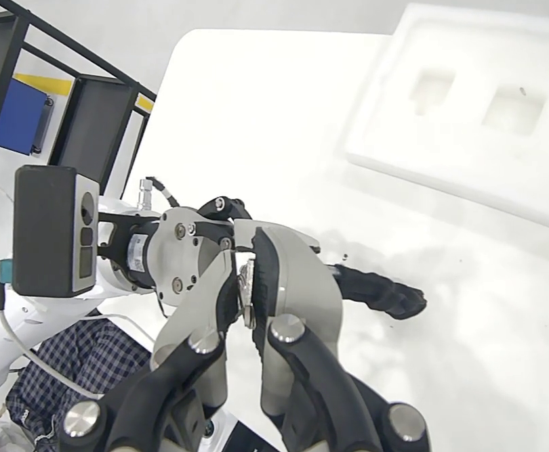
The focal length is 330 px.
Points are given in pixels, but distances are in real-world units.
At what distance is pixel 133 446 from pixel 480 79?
46.5cm

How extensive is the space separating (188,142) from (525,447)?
2.108 ft

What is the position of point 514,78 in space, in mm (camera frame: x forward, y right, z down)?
(364, 264, -163)

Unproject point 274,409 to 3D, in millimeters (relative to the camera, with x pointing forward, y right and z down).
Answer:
(89, 0, 53)

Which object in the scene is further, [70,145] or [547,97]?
[70,145]

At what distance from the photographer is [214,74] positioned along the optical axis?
591mm

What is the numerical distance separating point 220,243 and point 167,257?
5.7 cm

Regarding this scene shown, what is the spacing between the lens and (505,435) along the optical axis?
332 mm

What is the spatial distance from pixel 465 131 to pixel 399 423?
391mm

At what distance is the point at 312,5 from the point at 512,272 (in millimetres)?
1278

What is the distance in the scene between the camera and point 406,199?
0.42 m

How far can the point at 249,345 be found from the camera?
0.48 m

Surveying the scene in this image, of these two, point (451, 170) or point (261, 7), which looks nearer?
point (451, 170)

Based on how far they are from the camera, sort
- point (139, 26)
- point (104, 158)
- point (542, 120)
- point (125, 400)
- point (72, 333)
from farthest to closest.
1. point (139, 26)
2. point (104, 158)
3. point (72, 333)
4. point (542, 120)
5. point (125, 400)

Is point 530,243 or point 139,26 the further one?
point 139,26

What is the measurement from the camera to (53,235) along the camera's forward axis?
0.15m

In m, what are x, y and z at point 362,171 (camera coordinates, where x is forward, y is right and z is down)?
(0.450, 0.117, -0.074)

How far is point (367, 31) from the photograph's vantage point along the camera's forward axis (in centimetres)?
115.0

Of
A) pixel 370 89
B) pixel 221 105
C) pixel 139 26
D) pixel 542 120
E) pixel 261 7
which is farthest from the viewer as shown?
pixel 139 26

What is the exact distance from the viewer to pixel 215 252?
8.76 inches

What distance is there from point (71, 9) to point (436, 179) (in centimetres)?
265.0

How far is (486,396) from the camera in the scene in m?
0.35

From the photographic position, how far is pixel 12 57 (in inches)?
28.45
